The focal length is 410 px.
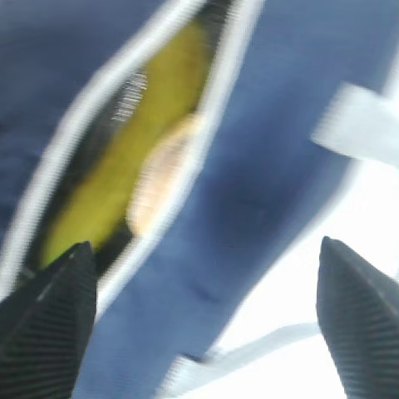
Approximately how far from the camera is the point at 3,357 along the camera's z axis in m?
0.070

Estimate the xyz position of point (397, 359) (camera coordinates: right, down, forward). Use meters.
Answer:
(0.036, 0.029, 0.076)

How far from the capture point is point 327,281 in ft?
0.365

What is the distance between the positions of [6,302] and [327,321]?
0.080m

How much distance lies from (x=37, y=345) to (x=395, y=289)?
75 millimetres

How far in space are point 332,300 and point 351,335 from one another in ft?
0.039

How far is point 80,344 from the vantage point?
0.111m

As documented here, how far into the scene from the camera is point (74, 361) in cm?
10.4

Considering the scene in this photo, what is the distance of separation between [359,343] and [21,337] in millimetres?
71

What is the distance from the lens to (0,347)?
7.1 centimetres

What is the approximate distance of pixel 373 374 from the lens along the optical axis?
0.086 metres

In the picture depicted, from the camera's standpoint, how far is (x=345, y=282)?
99mm

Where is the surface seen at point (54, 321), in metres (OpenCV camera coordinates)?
(-0.032, 0.027, 0.093)

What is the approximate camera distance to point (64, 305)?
9.8 centimetres

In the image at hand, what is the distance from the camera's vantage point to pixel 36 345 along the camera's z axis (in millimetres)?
84

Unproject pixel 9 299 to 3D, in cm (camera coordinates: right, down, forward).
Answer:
(-3.9, 2.1, 8.7)
